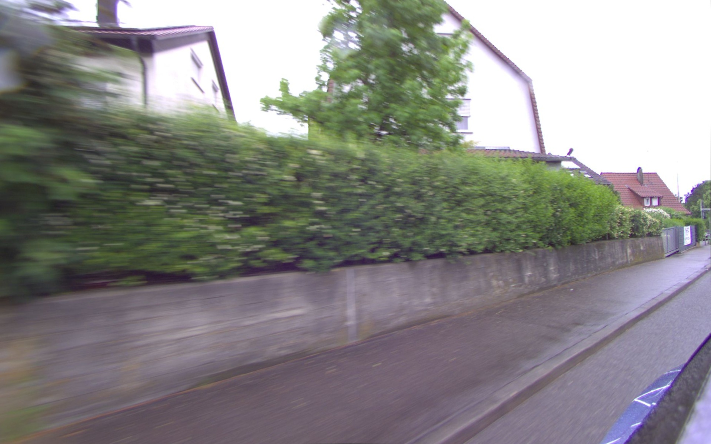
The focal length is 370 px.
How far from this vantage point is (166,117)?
305cm

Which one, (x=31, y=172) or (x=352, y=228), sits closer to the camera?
(x=31, y=172)

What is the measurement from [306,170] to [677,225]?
22.2m

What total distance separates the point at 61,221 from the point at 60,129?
0.62 m

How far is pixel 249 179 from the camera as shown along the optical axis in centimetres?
344

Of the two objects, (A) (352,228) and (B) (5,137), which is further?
(A) (352,228)

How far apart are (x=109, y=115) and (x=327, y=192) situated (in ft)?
6.84

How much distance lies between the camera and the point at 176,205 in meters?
3.08

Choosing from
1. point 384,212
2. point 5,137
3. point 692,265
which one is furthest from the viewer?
point 692,265

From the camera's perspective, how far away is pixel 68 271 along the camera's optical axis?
279 cm

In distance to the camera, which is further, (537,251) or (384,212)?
(537,251)

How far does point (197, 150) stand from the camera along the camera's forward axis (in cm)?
317

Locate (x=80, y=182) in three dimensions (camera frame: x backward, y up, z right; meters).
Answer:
(-2.61, 0.24, -1.92)

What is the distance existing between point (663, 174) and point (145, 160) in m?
70.7

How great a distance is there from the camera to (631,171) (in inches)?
2131

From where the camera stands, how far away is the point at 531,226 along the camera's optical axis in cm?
713

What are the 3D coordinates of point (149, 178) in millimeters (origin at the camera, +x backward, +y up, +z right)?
(-2908, 301, -1595)

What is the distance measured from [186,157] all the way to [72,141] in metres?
0.79

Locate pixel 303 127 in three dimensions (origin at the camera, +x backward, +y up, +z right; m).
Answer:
(-3.98, 0.94, -0.52)

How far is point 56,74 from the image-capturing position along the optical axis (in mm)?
2293

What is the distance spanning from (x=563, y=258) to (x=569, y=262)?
16.1 inches

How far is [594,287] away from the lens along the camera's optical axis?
7.77 meters

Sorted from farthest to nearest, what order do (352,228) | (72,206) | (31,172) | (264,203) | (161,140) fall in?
(352,228)
(264,203)
(161,140)
(72,206)
(31,172)
